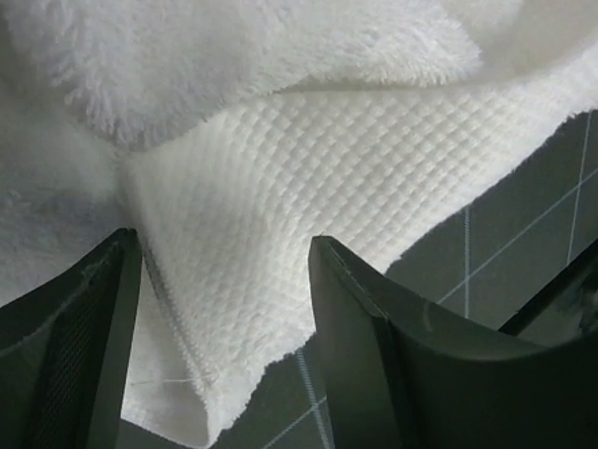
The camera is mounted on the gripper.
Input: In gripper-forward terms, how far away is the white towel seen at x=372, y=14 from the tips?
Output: 1.7 cm.
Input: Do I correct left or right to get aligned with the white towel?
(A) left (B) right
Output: B
